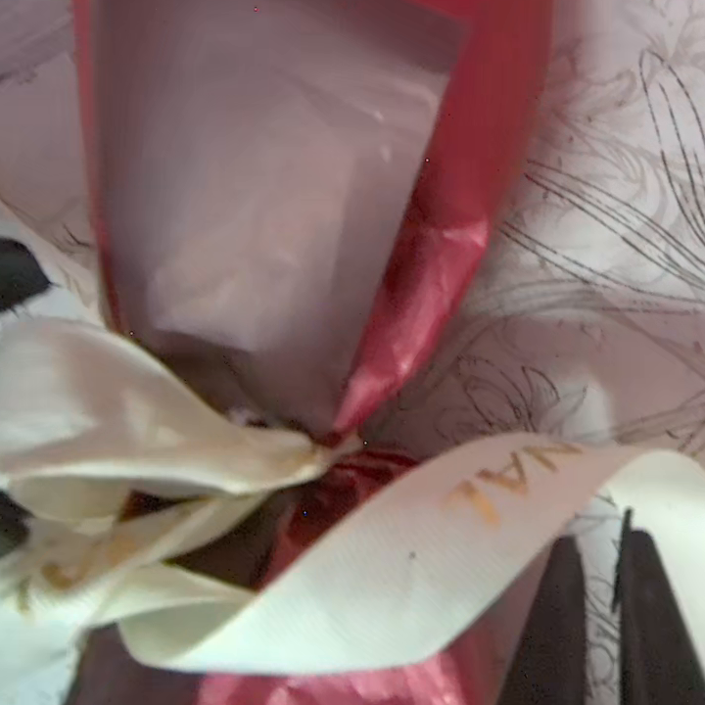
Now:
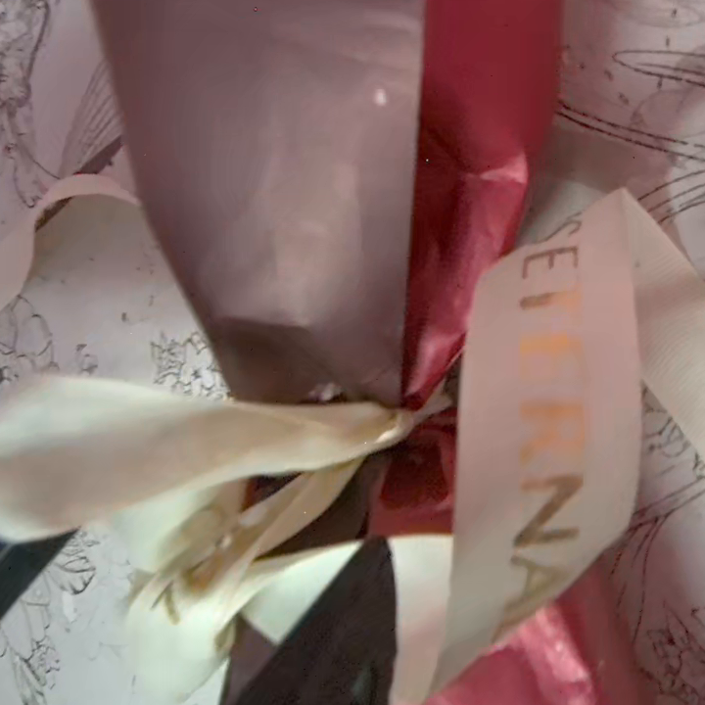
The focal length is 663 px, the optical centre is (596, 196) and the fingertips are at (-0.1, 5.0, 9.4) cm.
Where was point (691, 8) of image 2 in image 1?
[585, 140]
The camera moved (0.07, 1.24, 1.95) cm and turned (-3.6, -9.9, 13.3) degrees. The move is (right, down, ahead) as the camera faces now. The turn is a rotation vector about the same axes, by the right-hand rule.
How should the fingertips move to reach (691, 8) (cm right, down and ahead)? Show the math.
Same point in image 1: (585, 140)
Lens distortion: small, but non-square pixels can throw off triangulation
Depth by eye ≈ 14.2 cm
Right of the camera ≈ 2.0 cm
Down from the camera ≈ -3.8 cm
From the fingertips = (right, down, depth) − fingertips = (2.0, -3.8, 14.2) − (-0.1, 5.0, 9.4) = (2.1, -8.8, 4.8) cm
Would the fingertips close on that exact spot? no
